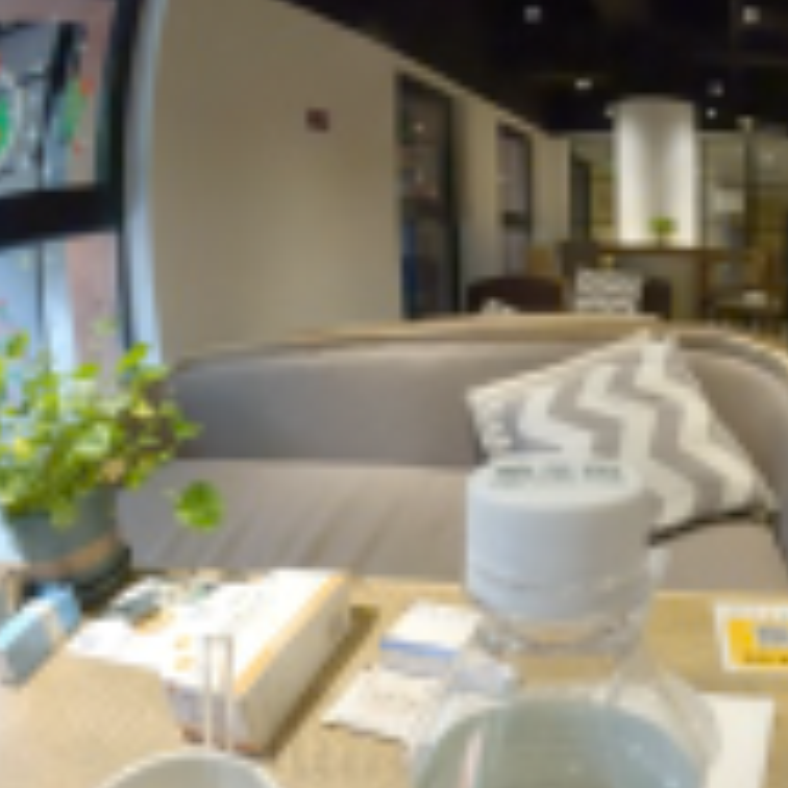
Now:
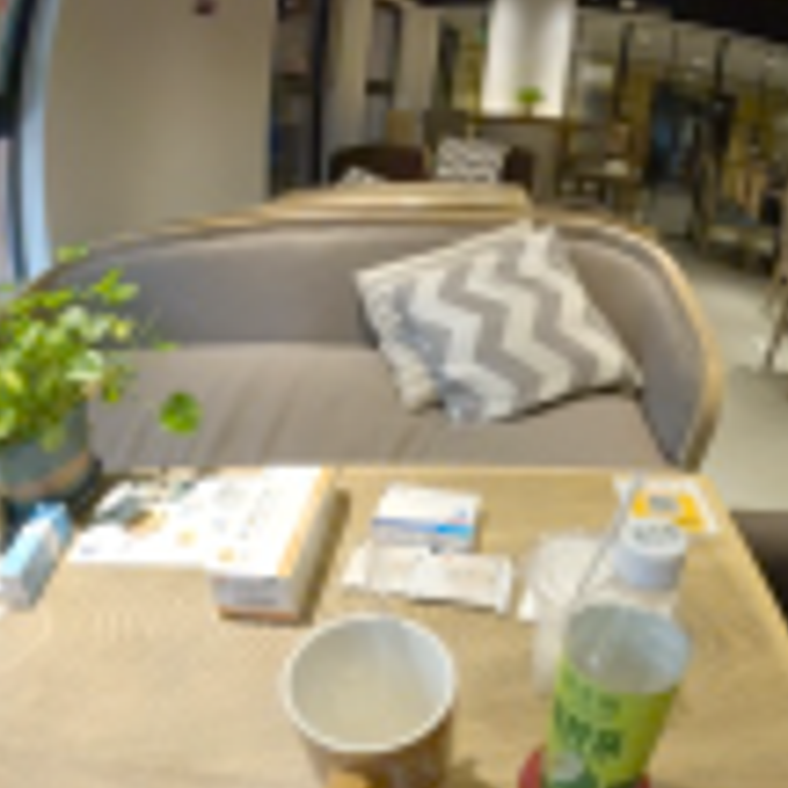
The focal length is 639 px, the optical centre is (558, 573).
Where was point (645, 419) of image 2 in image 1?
[777, 544]
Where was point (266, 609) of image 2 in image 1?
[221, 732]
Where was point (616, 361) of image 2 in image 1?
[747, 482]
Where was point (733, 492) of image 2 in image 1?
out of view
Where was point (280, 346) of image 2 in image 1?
[389, 467]
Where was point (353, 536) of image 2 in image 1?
[362, 660]
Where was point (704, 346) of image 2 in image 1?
out of view
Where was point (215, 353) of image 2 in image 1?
[320, 471]
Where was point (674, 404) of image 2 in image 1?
out of view
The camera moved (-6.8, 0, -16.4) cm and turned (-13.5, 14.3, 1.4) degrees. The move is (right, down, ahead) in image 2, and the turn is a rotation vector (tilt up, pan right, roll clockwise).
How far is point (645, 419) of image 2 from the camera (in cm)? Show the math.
In image 1: (777, 544)
Lens distortion: too large to triangulate
Depth ≈ 129.9 cm
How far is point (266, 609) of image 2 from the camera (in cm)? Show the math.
In image 1: (221, 732)
Lens distortion: too large to triangulate
Depth ≈ 48.4 cm
